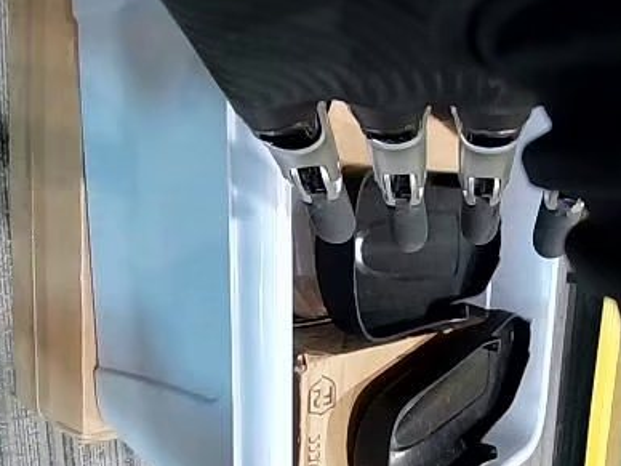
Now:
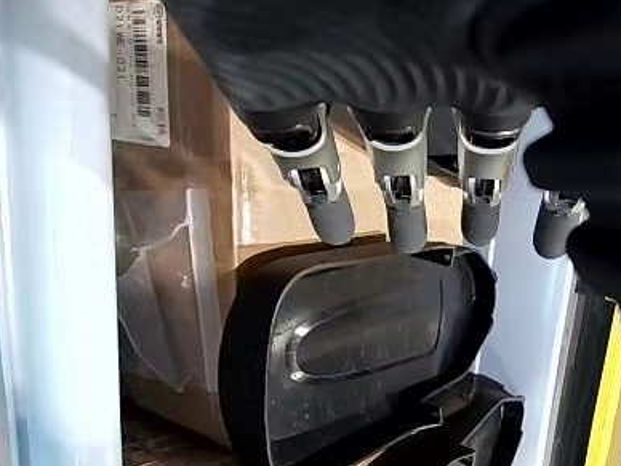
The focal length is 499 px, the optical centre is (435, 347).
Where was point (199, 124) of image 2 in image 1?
hidden
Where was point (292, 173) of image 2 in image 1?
on the gripper
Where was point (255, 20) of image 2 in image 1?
on the gripper
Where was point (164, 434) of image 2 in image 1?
hidden
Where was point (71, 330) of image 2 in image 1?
hidden
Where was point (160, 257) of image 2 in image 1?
hidden
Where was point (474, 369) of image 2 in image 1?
[488, 300]
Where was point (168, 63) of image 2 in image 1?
hidden
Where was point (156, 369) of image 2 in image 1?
hidden
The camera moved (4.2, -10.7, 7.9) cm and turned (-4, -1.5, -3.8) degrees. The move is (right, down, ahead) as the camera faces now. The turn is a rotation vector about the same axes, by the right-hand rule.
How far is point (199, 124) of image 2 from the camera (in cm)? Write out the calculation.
Match in image 1: hidden, so can't triangulate
Estimated depth ≈ 24.7 cm
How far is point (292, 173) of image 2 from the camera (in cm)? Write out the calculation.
Match in image 1: it moves with the camera, so can't triangulate
Estimated depth ≈ 13.5 cm
